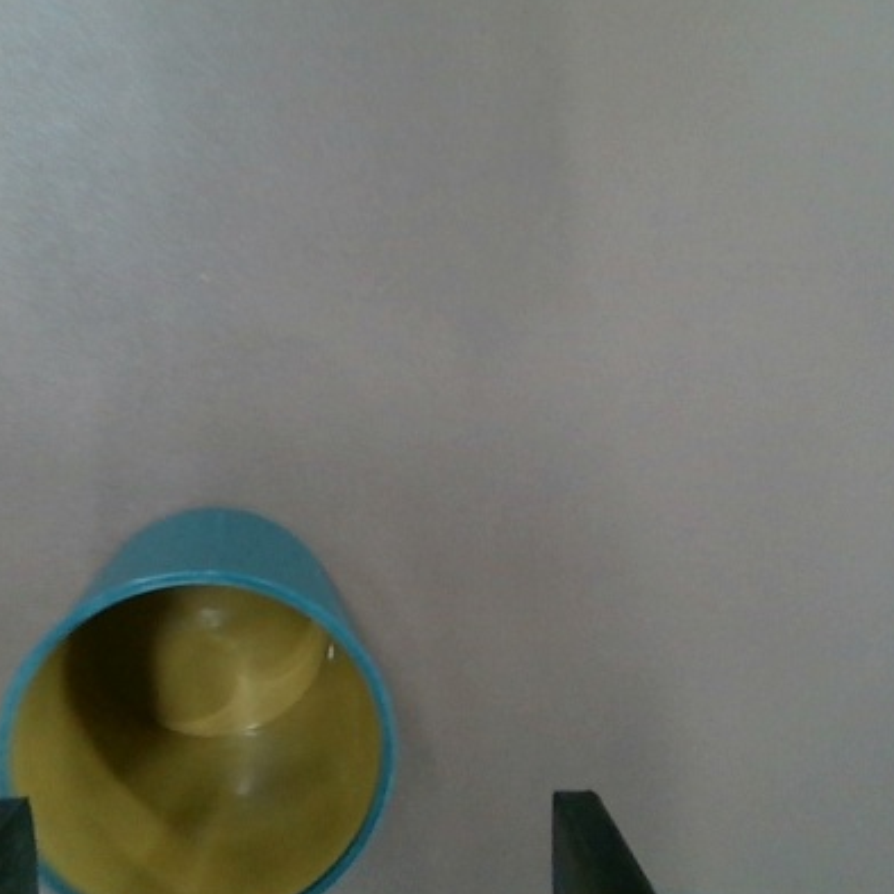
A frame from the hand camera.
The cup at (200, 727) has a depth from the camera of 25.8 cm.
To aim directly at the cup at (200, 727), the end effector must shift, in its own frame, down.
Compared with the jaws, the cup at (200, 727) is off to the left.
